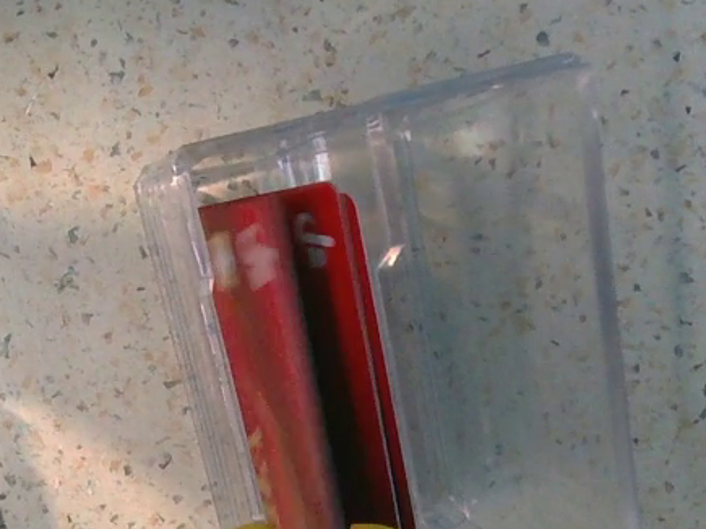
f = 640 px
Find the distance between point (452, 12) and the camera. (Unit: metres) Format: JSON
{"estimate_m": 0.158}
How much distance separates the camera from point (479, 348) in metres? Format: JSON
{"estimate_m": 0.168}
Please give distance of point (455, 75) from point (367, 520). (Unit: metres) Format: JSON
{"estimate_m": 0.106}
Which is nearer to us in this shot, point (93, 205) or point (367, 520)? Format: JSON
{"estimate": "point (367, 520)"}
